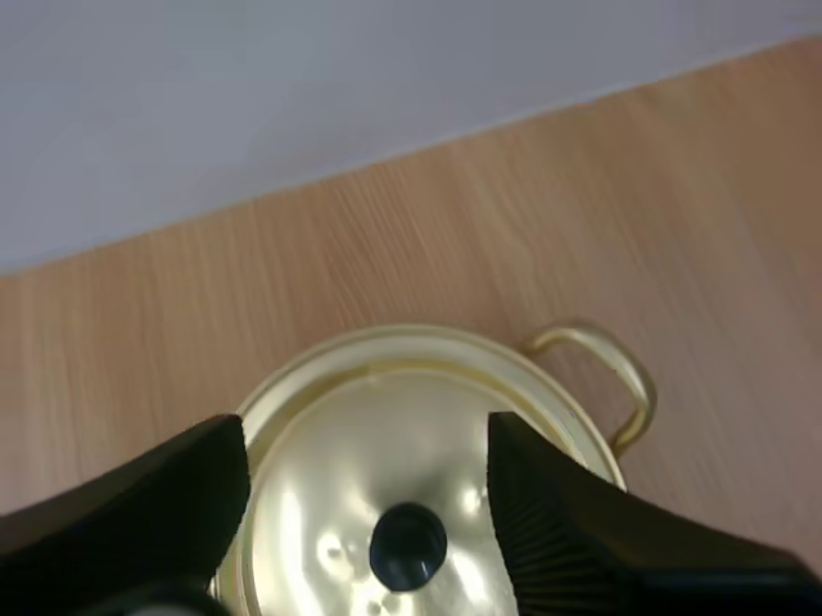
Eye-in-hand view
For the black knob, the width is 28 mm.
